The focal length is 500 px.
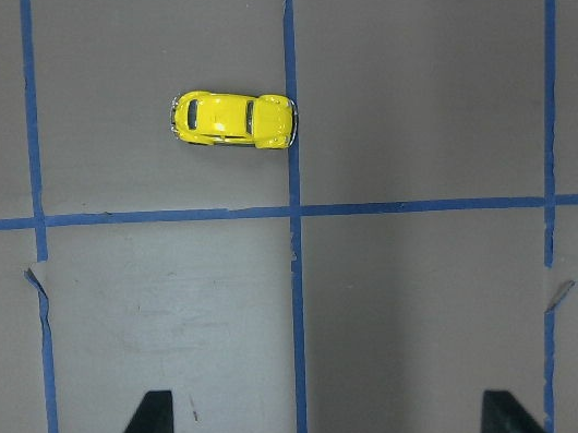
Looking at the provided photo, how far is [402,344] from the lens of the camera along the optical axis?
48.6 cm

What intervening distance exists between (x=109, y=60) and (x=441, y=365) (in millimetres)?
426

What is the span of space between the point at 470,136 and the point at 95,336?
0.403 metres

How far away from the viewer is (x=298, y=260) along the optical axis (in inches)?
18.88

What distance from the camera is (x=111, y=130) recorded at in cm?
46.9

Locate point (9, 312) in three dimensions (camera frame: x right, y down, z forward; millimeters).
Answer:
(-267, 92, 479)

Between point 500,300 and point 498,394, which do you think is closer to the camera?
point 498,394

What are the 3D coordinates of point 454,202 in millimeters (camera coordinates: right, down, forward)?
(156, -13, 477)

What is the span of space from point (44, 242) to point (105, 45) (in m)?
0.193

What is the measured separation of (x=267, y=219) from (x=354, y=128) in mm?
119

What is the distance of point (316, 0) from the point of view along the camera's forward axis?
1.521 ft

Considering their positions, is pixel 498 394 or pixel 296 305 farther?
pixel 296 305

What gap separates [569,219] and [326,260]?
0.234 meters

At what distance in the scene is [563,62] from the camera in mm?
469

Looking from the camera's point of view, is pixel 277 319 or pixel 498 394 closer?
pixel 498 394

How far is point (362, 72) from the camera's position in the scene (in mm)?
469

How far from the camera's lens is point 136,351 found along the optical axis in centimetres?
48.3

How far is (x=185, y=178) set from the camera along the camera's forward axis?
0.474 meters

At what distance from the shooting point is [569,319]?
1.596ft

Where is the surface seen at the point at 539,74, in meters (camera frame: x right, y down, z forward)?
(0.233, -0.132, 0.470)

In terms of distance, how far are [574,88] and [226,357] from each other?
1.359ft
